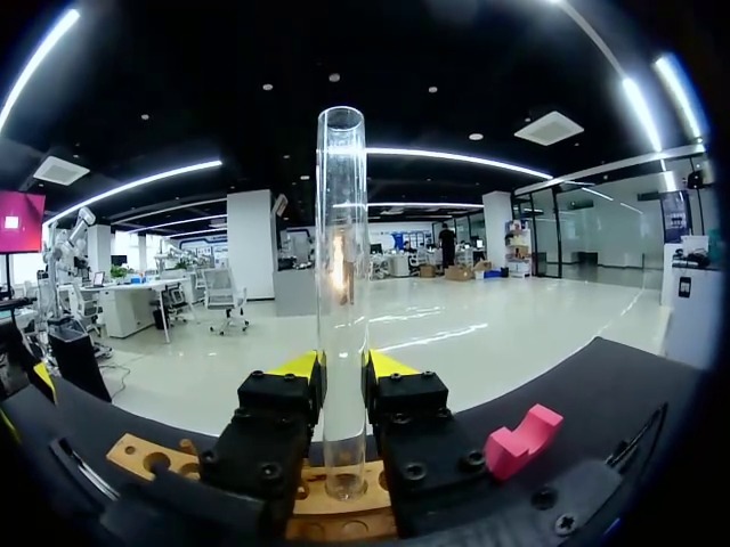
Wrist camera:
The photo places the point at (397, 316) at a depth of 3.26 m.
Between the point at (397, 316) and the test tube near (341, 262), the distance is 3.31 m.
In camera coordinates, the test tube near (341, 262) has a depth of 0.09 m.
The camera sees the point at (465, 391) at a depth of 1.38 m.
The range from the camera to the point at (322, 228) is 0.10 m.
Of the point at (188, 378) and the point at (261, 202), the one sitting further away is the point at (261, 202).
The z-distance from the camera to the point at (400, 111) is 2.76 m.
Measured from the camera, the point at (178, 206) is 4.53 m away.
